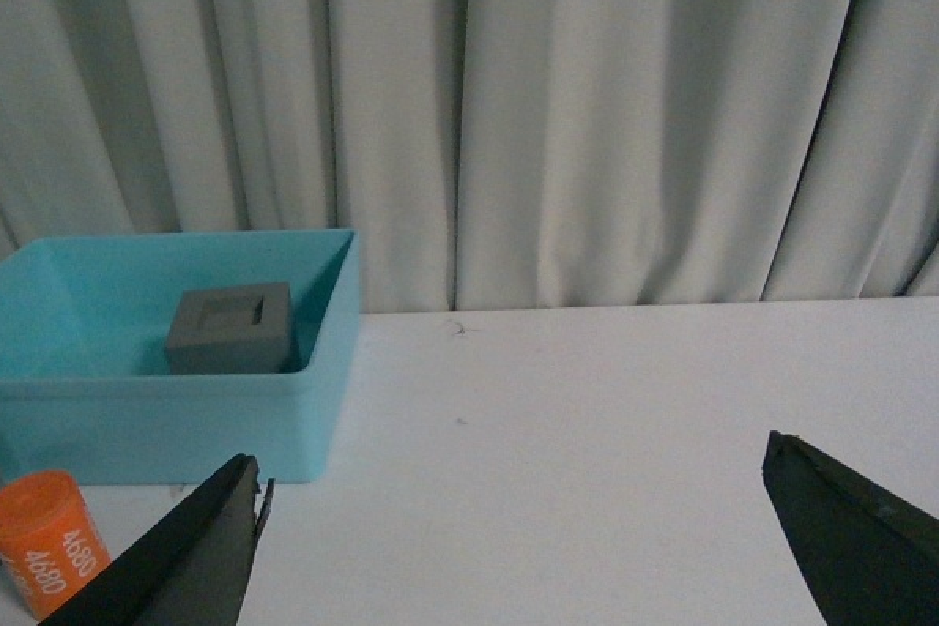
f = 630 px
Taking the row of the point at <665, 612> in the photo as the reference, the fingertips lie above it.
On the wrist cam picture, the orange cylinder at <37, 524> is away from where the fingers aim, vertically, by 194 millimeters down.
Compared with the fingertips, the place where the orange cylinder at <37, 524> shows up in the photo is lower.
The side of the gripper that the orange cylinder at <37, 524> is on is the left.
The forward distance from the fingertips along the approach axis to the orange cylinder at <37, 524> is 157 millimeters.
